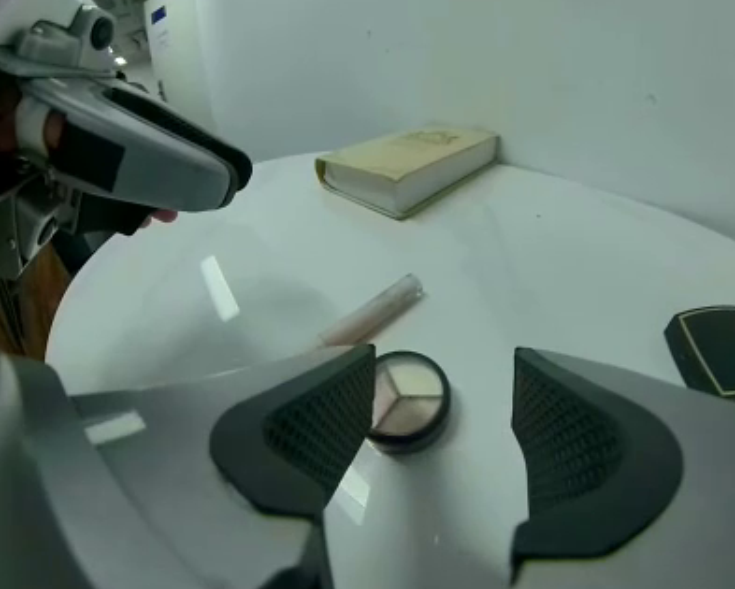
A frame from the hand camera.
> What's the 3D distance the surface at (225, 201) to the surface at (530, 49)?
~377 mm.
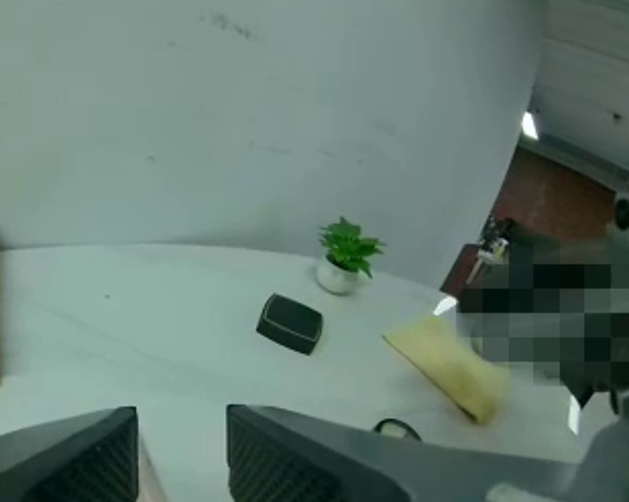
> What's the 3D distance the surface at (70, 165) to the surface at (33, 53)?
~134 mm.
